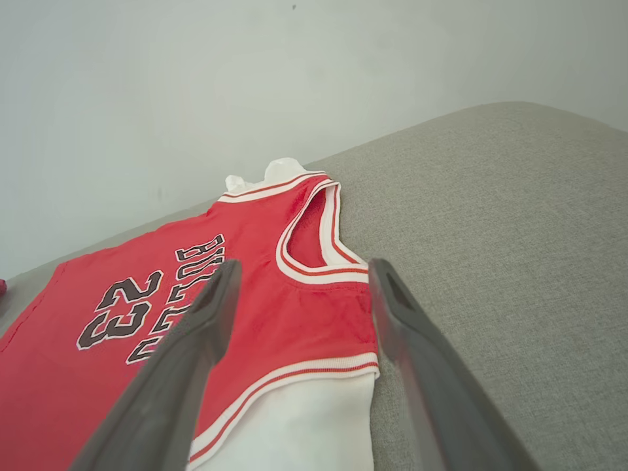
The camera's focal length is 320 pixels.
- Checking: how far is the surface at (424, 157) from my camera right now (meters)? Answer in JSON.
- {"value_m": 0.369}
- What's the length of the vector from the garment seen at (250, 318) to the surface at (424, 157) (meters)? Answer in JSON.
- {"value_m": 0.261}
- Work out how far the surface at (254, 70) is from the camera's viewpoint. [meters] Answer in JSON.
- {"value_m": 0.560}
- Farther one, the garment seen at (250, 318) or the surface at (572, 346)? Answer in JSON.
- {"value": "garment seen at (250, 318)"}
